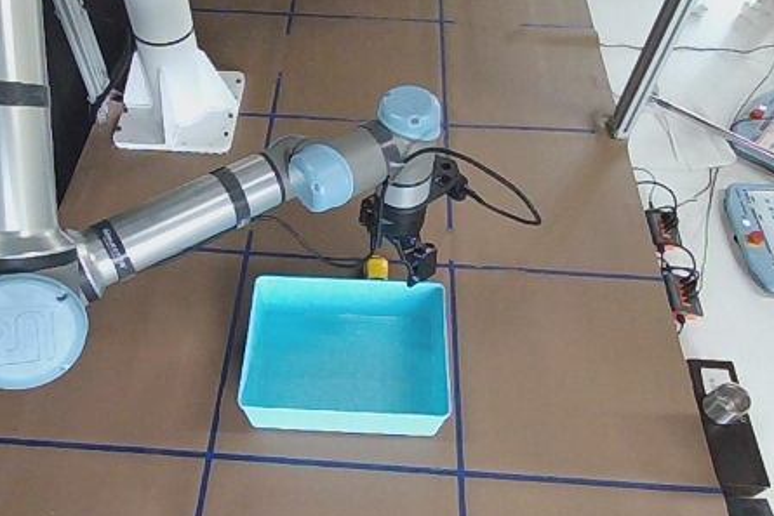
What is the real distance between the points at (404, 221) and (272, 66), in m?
0.863
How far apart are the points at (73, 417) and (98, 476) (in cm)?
11.4
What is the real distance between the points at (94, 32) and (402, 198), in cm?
86.2
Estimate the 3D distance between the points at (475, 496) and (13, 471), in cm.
72.3
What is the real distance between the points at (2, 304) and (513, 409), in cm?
80.0
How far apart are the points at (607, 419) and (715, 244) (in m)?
0.595
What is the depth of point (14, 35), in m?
0.565
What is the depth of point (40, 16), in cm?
58.6
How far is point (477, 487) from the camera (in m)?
0.995
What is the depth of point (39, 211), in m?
0.604
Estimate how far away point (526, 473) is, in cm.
100.6
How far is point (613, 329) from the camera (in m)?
1.157
